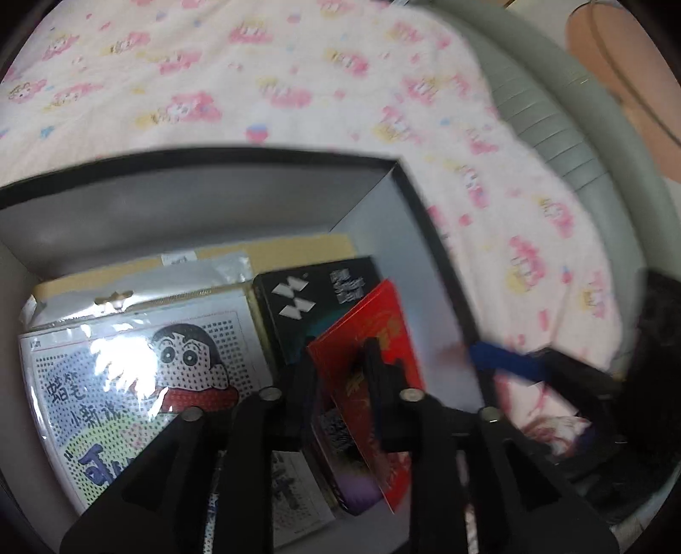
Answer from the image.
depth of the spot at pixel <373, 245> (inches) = 8.7
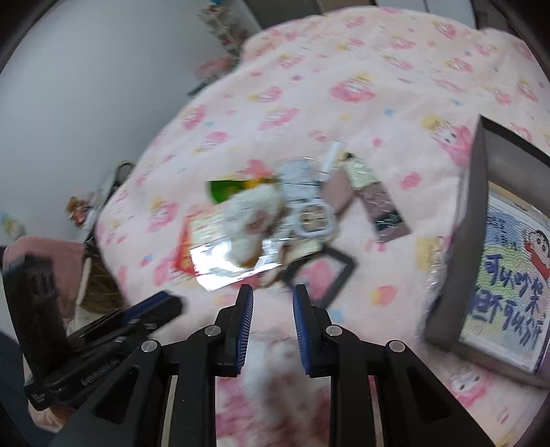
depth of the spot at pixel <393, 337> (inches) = 6.7
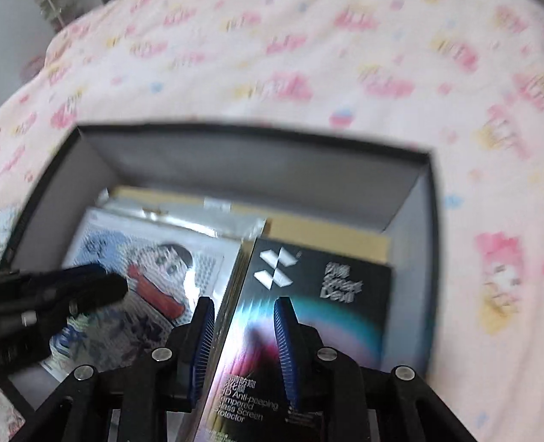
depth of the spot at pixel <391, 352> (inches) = 5.4
